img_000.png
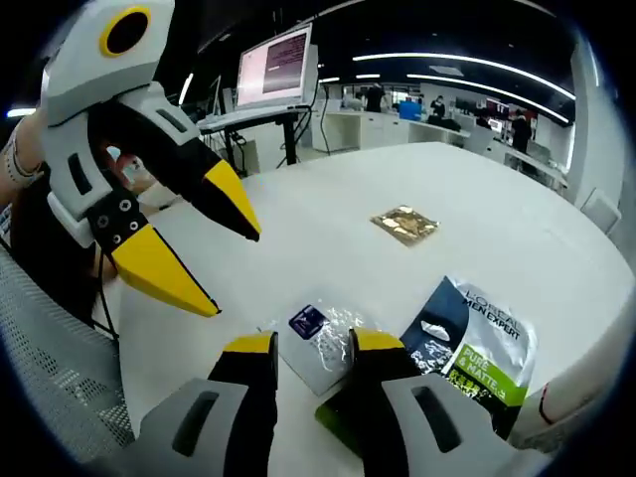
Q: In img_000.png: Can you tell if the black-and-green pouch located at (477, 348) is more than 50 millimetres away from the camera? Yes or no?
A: Yes.
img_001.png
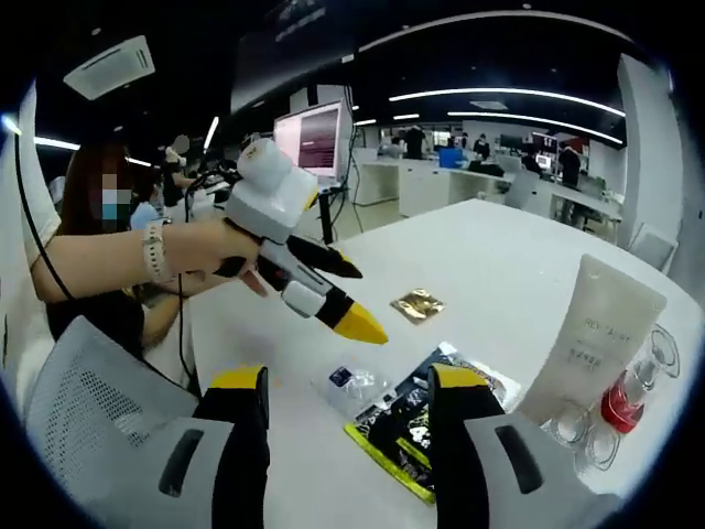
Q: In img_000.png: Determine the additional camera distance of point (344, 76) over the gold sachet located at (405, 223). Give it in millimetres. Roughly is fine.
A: The extra depth of point (344, 76) over the gold sachet located at (405, 223) is 3910 millimetres.
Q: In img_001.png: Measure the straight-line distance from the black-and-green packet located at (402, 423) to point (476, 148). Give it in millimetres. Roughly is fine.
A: The 3D distance between the black-and-green packet located at (402, 423) and point (476, 148) comes to 5753 millimetres.
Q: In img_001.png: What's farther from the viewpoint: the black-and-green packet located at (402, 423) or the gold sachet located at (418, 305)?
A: Of the black-and-green packet located at (402, 423) and the gold sachet located at (418, 305), the one farther from the camera is the gold sachet.
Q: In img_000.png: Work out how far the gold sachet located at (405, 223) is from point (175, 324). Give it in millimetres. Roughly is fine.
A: A straight line from the gold sachet located at (405, 223) to point (175, 324) would be 257 millimetres long.
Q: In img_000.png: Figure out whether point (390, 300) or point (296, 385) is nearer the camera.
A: Between point (296, 385) and point (390, 300), the lens is nearest to point (296, 385).
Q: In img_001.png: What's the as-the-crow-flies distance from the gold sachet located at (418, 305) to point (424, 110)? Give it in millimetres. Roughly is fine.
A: The vector from the gold sachet located at (418, 305) to point (424, 110) has a length of 5778 millimetres.
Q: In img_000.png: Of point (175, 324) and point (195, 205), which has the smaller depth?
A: Between point (175, 324) and point (195, 205), the lens is nearest to point (195, 205).
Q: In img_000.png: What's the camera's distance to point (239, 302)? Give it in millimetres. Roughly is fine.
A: The distance from the camera to point (239, 302) is 153 millimetres.
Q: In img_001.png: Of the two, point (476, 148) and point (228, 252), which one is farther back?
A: From the camera's viewpoint, the farther of point (476, 148) and point (228, 252) is point (476, 148).
